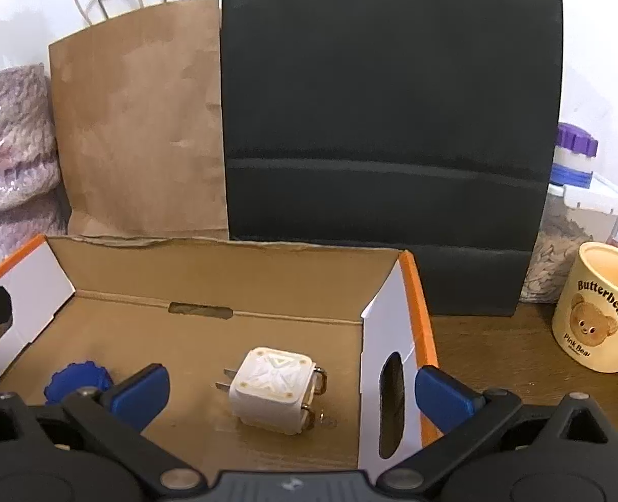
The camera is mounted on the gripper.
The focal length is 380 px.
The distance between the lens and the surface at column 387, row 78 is 241 millimeters.
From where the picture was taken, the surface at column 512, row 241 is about 282 millimeters away.
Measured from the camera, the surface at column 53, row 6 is 303 millimeters away.
